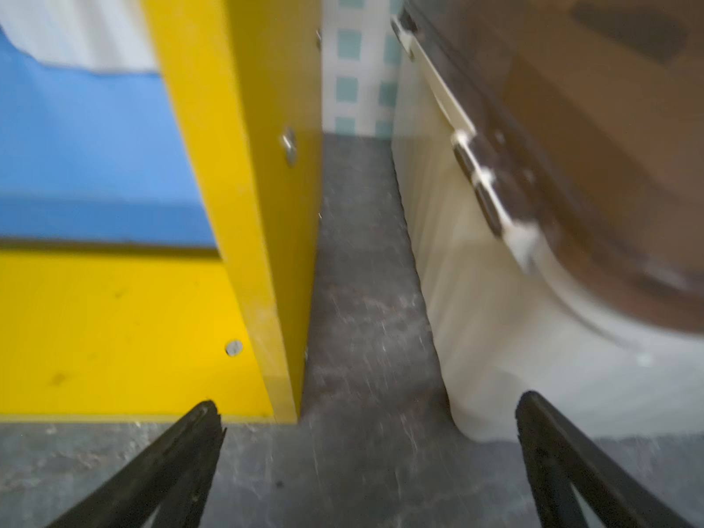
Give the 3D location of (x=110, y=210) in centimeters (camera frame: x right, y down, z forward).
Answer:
(-5.4, -1.1, 6.8)

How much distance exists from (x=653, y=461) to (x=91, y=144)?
294mm

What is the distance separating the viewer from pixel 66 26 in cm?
10.5

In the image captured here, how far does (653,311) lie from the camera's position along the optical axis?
65mm

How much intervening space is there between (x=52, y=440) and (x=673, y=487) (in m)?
0.334

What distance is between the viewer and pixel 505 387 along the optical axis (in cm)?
11.7

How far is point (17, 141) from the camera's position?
0.079m

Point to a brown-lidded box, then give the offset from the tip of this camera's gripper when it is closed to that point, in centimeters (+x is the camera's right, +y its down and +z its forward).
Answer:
(586, 159), offset (5.6, -7.3, -2.5)

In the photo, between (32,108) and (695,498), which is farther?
(695,498)

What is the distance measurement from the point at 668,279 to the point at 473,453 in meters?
0.142

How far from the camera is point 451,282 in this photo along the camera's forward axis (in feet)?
0.521

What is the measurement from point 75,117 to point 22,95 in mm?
26

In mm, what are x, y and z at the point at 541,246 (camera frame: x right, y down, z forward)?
(52, -5, 78)

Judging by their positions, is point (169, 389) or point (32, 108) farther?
point (169, 389)

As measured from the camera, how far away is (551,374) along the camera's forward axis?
9.9 cm

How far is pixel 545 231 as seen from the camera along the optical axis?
0.255ft

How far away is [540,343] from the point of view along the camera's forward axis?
0.092 m
